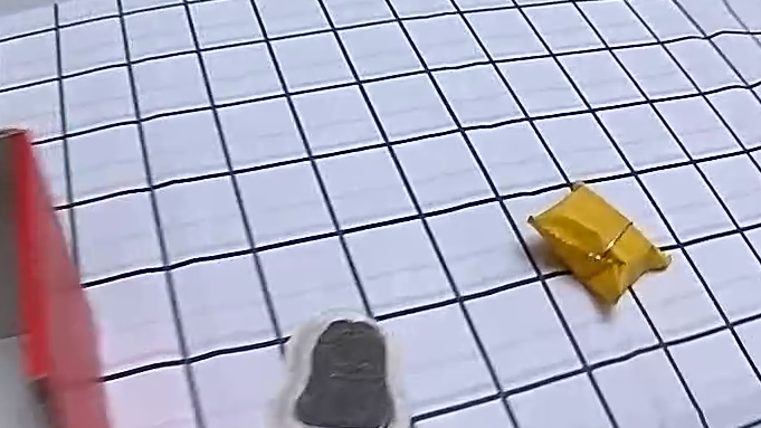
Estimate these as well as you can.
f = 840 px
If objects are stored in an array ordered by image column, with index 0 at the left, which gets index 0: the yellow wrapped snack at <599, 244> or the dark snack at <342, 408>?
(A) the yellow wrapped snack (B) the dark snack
(B) the dark snack
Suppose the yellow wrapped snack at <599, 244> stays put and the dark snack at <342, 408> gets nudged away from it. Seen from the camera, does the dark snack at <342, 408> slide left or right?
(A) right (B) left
(B) left
